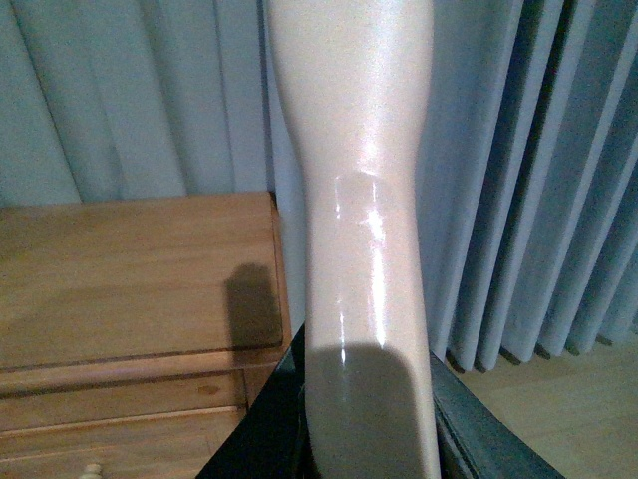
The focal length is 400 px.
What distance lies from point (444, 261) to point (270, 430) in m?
0.801

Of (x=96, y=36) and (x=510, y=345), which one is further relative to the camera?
(x=510, y=345)

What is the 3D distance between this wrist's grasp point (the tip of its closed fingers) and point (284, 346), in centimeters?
33.5

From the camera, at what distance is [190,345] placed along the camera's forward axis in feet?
1.350

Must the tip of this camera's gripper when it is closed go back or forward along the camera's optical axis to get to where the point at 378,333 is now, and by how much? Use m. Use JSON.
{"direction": "back", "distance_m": 0.033}

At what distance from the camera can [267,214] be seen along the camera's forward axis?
26.15 inches

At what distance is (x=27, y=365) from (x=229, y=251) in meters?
0.262

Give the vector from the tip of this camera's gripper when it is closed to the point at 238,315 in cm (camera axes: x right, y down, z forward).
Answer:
(-9.8, 5.8, 34.7)

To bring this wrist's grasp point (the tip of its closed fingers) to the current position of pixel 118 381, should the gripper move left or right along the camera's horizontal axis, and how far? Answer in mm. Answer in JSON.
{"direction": "left", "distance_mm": 212}

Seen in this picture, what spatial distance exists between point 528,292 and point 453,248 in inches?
10.70

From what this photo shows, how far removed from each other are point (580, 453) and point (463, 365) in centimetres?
28.1

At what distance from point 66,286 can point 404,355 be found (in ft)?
1.790

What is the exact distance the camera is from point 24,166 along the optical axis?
2.139 feet

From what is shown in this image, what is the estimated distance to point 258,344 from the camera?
0.414 metres

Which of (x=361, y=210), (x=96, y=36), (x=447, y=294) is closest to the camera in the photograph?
(x=361, y=210)

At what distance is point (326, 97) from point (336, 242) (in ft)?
0.103

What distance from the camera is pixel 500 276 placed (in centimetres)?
85.1

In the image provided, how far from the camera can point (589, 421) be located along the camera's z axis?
883 mm

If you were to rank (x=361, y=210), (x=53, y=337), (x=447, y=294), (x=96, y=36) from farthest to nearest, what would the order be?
1. (x=447, y=294)
2. (x=96, y=36)
3. (x=53, y=337)
4. (x=361, y=210)

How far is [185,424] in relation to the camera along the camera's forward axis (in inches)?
17.83

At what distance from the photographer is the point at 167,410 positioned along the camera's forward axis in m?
0.435

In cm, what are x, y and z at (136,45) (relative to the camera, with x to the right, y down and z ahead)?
(-27.1, -29.5, 58.2)

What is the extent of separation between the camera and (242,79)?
2.049 feet

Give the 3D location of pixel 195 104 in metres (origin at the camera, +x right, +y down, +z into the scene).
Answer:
(-0.202, -0.230, 0.649)

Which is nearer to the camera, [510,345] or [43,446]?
[43,446]

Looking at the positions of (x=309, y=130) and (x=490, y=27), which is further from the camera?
(x=490, y=27)

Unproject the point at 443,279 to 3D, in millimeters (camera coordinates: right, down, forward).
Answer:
(262, 75, 837)
